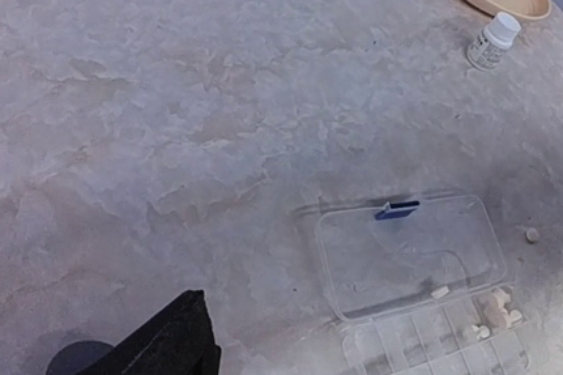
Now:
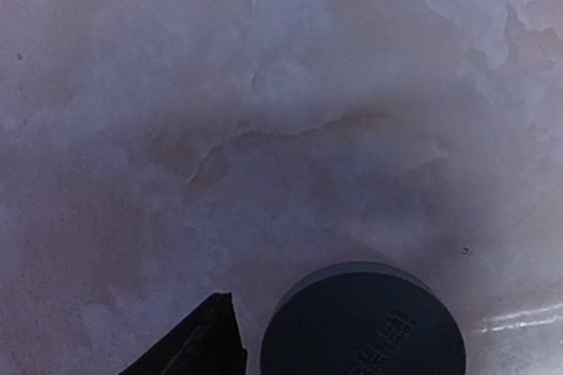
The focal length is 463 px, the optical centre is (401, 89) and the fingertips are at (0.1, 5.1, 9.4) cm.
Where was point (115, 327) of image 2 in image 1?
out of view
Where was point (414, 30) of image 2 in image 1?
[98, 224]
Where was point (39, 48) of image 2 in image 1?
out of view
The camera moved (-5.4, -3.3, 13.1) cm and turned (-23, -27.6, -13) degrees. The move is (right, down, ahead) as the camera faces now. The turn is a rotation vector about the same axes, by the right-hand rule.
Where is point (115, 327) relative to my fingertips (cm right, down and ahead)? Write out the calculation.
In image 1: out of view, so can't triangulate
Estimated depth ≈ 10.5 cm
Right of the camera ≈ -8.4 cm
Down from the camera ≈ 7.0 cm
From the fingertips = (right, down, depth) − fingertips = (-8.4, 7.0, 10.5) − (0.1, 5.1, 9.4) = (-8.5, 1.9, 1.1) cm
Would closing now pinch that exact spot? no
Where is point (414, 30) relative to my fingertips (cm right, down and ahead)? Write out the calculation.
In image 1: (98, 224)
Lens distortion: too large to triangulate
Estimated depth ≈ 14.0 cm
Right of the camera = (x − centre x) × depth / focal length = (414 − 401) × 14.0 / 463 = 0.4 cm
Down from the camera = (y − centre y) × depth / focal length = (30 − 89) × 14.0 / 463 = -1.8 cm
From the fingertips = (right, down, depth) − fingertips = (0.4, -1.8, 14.0) − (0.1, 5.1, 9.4) = (0.3, -6.9, 4.6) cm
Would closing now pinch that exact spot? no
